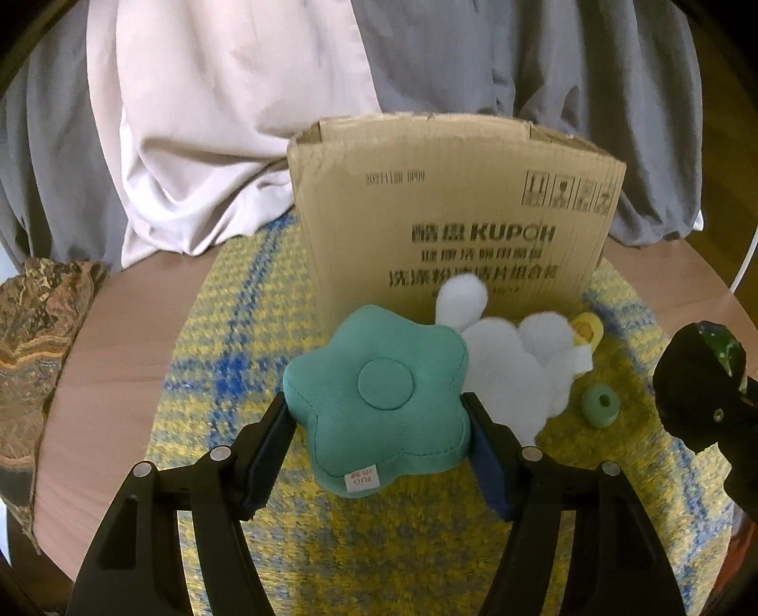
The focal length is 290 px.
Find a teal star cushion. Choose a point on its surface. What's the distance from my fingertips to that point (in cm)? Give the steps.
Where the fingertips would meet: at (375, 397), depth ≈ 13.1 cm
Teal star cushion: at (379, 403), depth ≈ 9.9 cm
Forward = object depth - fingertip depth = 9.9 - 13.1 = -3.2 cm
Right of the fingertips ≈ 0.1 cm
Down from the fingertips ≈ -0.6 cm
Straight-line distance = √(forward² + right² + down²) = √((-3.2)² + 0.1² + (-0.6)²) = 3.3 cm
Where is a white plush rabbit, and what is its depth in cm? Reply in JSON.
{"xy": [512, 359], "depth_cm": 14.5}
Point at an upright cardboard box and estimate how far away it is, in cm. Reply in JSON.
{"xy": [450, 222], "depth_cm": 16.7}
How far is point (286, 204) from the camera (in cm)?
41.8
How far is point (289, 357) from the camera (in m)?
0.229
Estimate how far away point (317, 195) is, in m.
0.152
